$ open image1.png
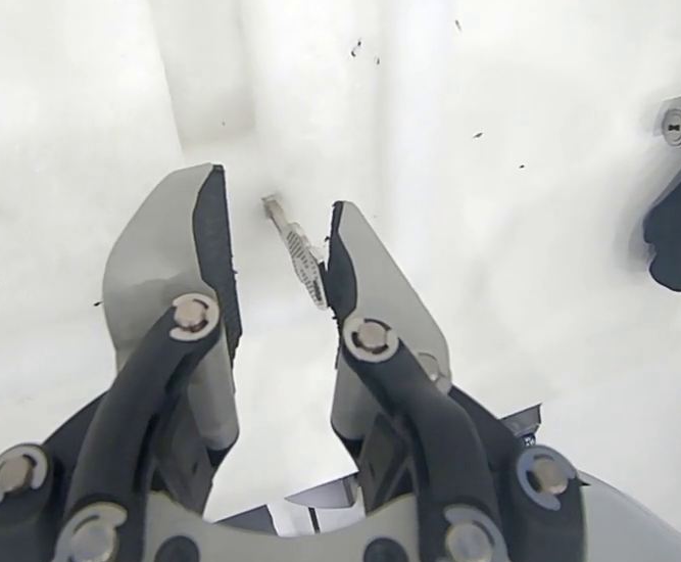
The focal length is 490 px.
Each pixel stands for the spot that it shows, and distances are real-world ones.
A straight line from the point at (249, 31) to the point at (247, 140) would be 0.04 m long.
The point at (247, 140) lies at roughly 0.16 m from the camera.
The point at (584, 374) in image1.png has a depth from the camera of 0.36 m.
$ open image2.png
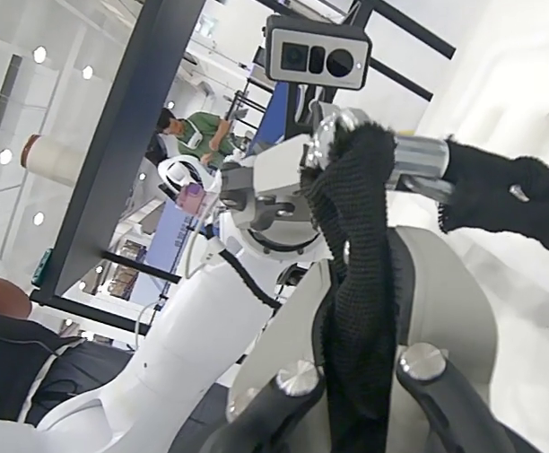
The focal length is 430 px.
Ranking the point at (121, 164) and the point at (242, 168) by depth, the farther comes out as the point at (121, 164).
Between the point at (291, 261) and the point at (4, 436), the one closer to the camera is the point at (291, 261).
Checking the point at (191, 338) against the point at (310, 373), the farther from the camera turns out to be the point at (191, 338).
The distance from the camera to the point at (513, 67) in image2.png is 0.40 m.
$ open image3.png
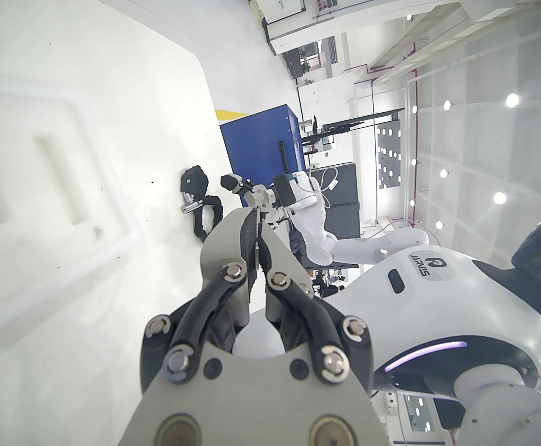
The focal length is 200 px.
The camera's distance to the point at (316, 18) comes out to 3.93 m.
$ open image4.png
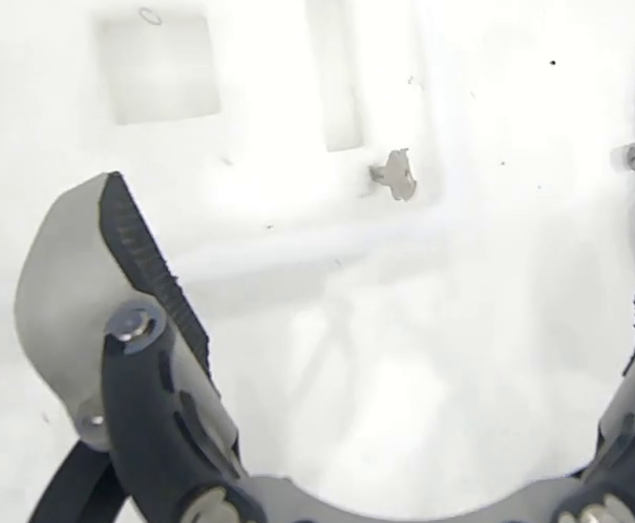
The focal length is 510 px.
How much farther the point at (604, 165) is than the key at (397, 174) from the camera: 0.04 m.
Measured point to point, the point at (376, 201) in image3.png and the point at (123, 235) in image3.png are 7.38 m apart.
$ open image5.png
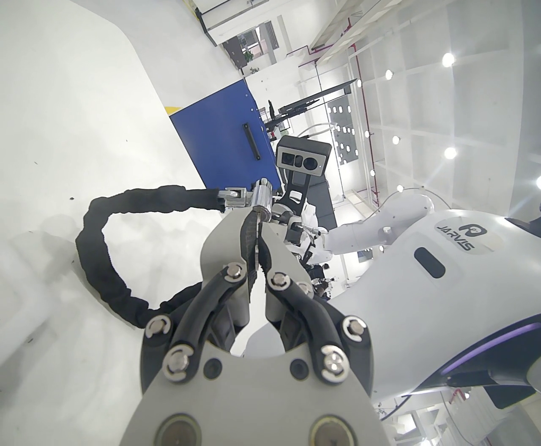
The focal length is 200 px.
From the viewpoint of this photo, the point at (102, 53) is 0.34 m away.
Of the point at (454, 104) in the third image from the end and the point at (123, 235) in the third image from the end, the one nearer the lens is the point at (123, 235) in the third image from the end.
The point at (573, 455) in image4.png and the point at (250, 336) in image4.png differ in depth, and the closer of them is the point at (250, 336) in image4.png.
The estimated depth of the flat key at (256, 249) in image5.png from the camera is 0.13 m.
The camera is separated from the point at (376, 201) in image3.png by 6.42 m.
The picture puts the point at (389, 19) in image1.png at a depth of 0.15 m.
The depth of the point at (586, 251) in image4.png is 0.32 m.
